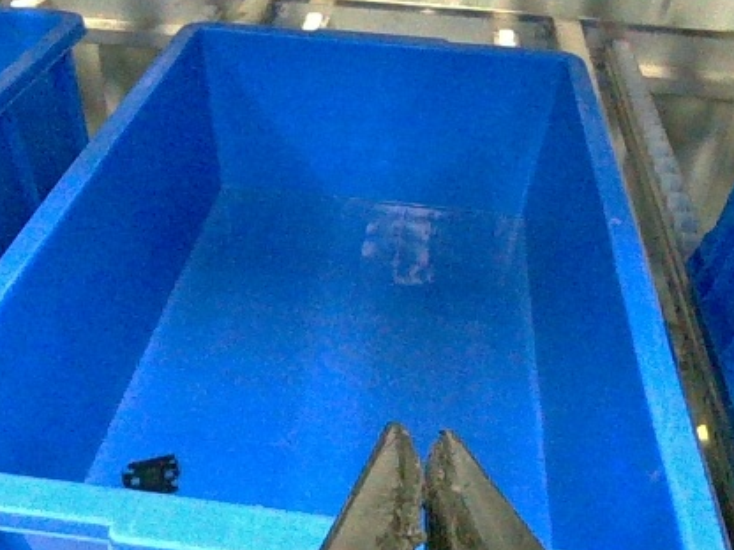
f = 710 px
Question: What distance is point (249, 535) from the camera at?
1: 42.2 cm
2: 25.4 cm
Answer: 2

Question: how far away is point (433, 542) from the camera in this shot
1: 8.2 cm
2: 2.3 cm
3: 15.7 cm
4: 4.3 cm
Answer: 1

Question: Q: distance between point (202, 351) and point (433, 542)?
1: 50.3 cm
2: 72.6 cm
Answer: 1

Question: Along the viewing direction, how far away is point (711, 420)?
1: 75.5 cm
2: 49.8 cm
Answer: 2

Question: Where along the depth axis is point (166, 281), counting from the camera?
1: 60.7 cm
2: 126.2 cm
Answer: 1

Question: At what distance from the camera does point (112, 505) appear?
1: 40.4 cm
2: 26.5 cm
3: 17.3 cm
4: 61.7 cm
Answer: 2

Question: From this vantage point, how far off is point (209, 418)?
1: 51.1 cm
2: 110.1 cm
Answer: 1

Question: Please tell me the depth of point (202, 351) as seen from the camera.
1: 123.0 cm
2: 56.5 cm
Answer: 2

